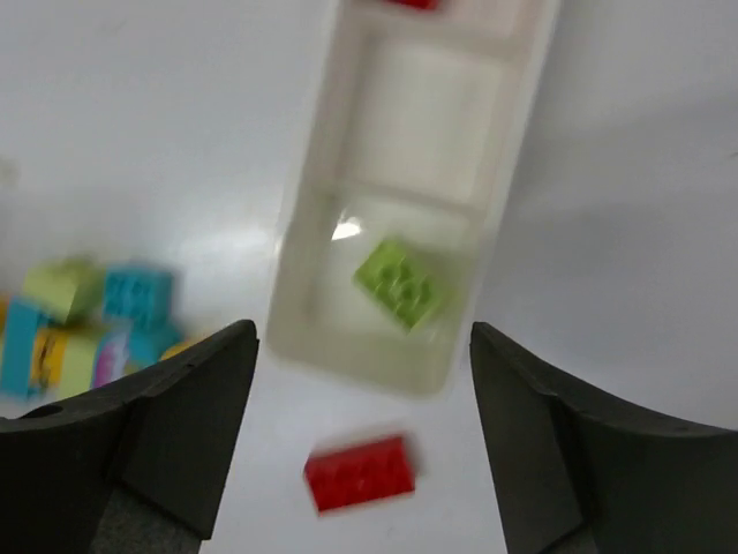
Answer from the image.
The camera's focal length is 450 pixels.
Question: Determine if the narrow white container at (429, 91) is positioned left of the end effector. Write 1 for yes and 0 for no.
Answer: 0

Question: Is the lime green brick at (396, 279) leftward or rightward of the gripper? Reply in plain English.
Answer: Going by the photo, right.

Question: How much farther forward along the gripper's axis is the lime green brick at (396, 279) than the fingertips? Reply in plain English.
Answer: 7.5 cm from the fingertips.

Question: Determine the axial distance between the fingertips and the narrow white container. Reply in plain English.
Answer: Estimated 15.9 cm.

Question: How far apart are the jaw tips and the red lego brick at (370, 472)? Reply in plain English.
Answer: My estimate: 16.0 cm.

